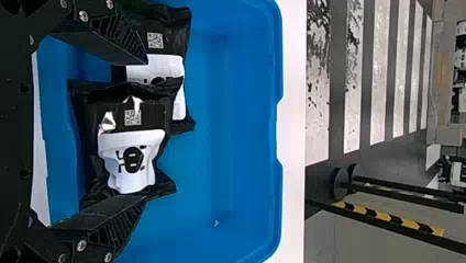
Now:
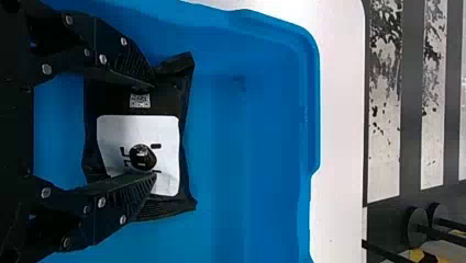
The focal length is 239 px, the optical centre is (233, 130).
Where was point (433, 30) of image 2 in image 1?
[353, 18]
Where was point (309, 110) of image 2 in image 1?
[275, 56]
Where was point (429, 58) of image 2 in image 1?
[350, 43]
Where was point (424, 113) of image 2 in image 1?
[347, 90]
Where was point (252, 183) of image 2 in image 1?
[233, 115]
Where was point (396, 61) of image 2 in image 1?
[326, 44]
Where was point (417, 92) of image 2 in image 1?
[341, 72]
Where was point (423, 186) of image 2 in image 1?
[345, 151]
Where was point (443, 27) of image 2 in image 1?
[361, 17]
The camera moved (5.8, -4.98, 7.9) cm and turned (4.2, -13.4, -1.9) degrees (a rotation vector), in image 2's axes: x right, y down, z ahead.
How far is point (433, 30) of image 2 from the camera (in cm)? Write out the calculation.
In image 1: (353, 18)
Lens distortion: small
Corrected for the turn = (353, 18) rotated by (-4.2, 13.4, 1.9) degrees = (432, 28)
Disparity in y = 28 - 30 = -2 px, too small to triangulate
Estimated depth ≈ 199.1 cm
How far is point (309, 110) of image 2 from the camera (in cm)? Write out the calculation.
In image 1: (275, 56)
Lens distortion: small
Corrected for the turn = (275, 56) rotated by (-4.2, 13.4, 1.9) degrees = (337, 73)
Disparity in y = 73 - 110 = -37 px
Pixels from centre = 73 - 130 = -57 px
Depth = (focal length × move down - pixels from centre × move ahead) / disparity = (239 × (-4.98) - (-57) × 7.9) / (-37) = (-1190.22 - (-450.3)) / (-37) = -739.92 / (-37) = 20.0 cm
